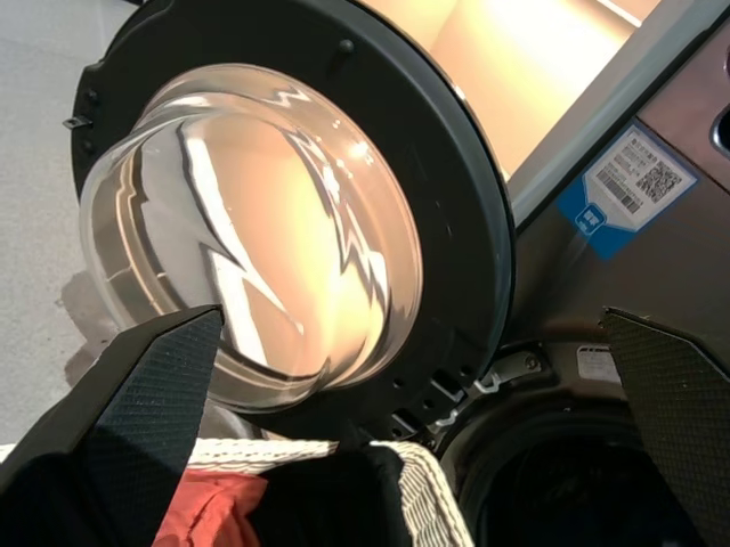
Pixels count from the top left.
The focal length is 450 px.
Compare the depth of point (376, 489) and the blue label seen at (627, 188); which is closer to the camera? Answer: blue label seen at (627, 188)
Guess how far point (464, 214) is from the lens. [m] Leave out the unit. Answer: 0.287
What's the depth of point (700, 284) in this frame in m? Leave out the unit. Answer: 0.256
distance from camera to point (217, 47) in m? Leave out the unit. Answer: 0.296
Measure the blue label seen at (627, 188) to point (376, 489), straight line. [m] Leave out the unit. Answer: 0.283
What's the spatial distance between point (217, 47) and point (447, 100) in m? Leave out the unit. Answer: 0.159
